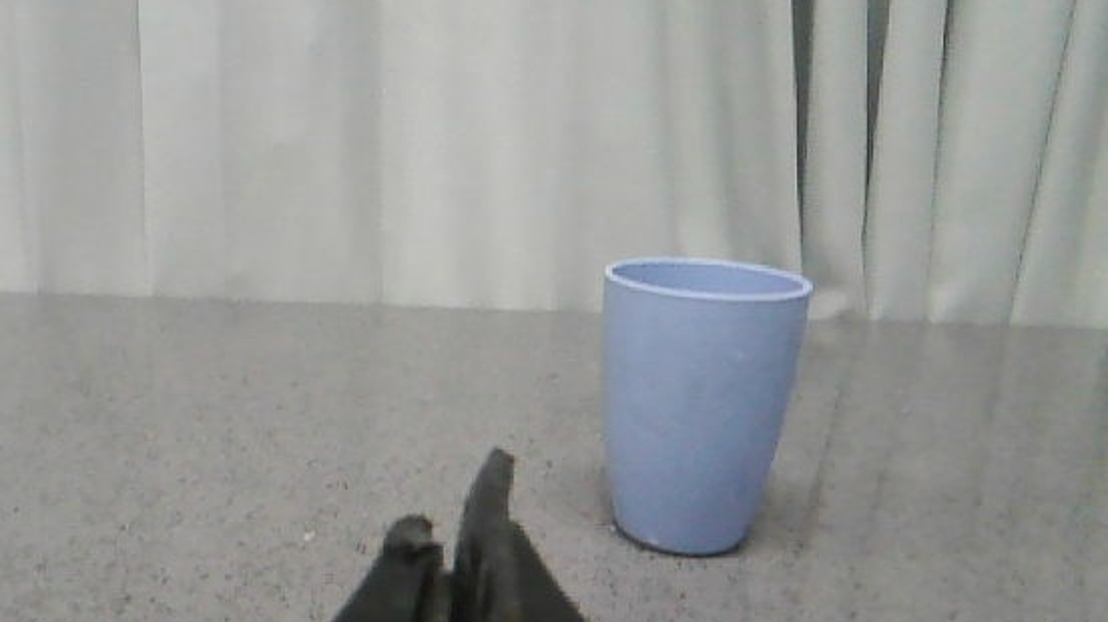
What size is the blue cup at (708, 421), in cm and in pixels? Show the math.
Physical size ≈ 12.2 cm
Edges: (708, 261), (708, 552)
Apparent size = 552 - 261 = 291 px
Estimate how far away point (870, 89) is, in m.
0.769
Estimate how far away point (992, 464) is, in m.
0.502
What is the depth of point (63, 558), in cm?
36.8
